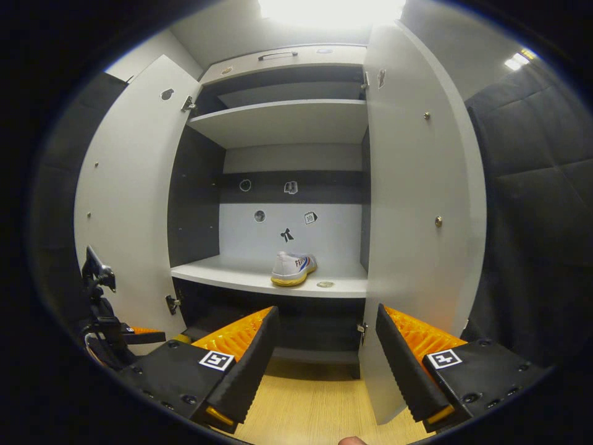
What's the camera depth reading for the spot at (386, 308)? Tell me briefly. 12.9 centimetres, roughly.
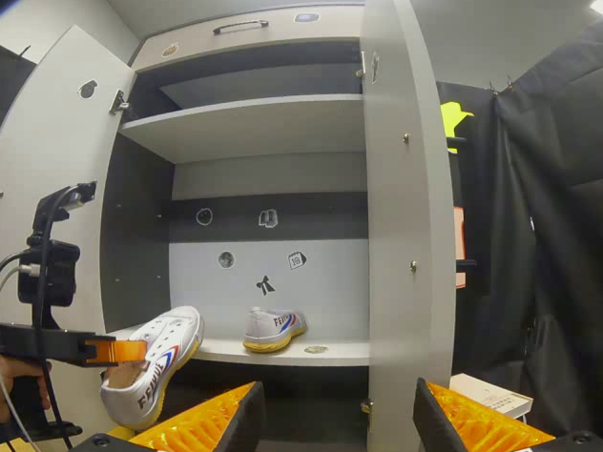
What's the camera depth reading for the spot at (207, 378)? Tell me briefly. 59.3 centimetres, roughly.
